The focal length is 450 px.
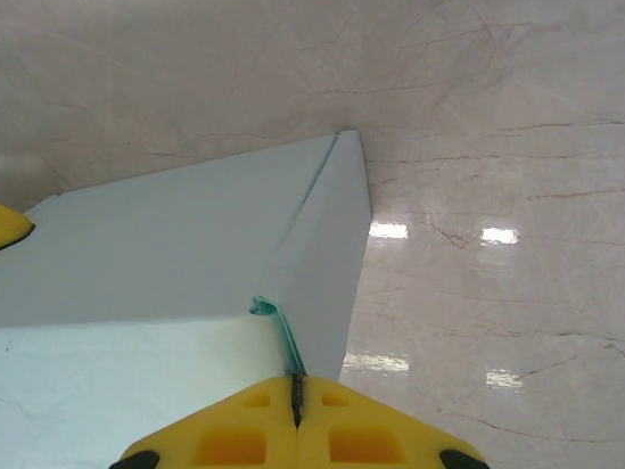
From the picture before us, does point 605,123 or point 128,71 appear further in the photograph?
point 128,71

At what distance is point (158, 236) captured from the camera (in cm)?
13.3

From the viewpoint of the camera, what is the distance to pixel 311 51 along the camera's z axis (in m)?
0.16

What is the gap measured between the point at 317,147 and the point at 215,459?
11.5cm

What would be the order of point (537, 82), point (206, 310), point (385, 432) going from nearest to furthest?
1. point (385, 432)
2. point (206, 310)
3. point (537, 82)

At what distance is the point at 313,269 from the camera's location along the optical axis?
11.0cm

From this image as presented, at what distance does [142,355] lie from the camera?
0.320 feet

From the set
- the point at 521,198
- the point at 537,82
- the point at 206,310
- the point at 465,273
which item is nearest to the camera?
the point at 206,310

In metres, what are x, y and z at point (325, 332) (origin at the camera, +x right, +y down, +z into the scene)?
(0.003, 0.025, 0.115)

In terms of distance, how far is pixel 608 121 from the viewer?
0.487 feet

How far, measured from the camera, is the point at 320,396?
0.263ft

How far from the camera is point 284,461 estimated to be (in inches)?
2.36

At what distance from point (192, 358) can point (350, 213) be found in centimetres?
7.5

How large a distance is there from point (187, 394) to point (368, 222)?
102mm

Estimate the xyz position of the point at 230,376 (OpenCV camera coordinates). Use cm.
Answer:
(-1.8, 3.1, 9.6)

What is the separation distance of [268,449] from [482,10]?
5.48 inches

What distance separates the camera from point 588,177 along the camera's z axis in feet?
0.52

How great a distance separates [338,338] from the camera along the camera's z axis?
12.7cm

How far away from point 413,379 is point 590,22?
16.6 centimetres

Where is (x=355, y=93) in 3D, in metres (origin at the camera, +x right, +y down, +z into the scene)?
(0.015, -0.050, 0.161)

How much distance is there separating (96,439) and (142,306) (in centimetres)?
4.5

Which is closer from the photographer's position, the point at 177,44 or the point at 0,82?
the point at 177,44

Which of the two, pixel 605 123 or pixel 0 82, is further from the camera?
pixel 0 82
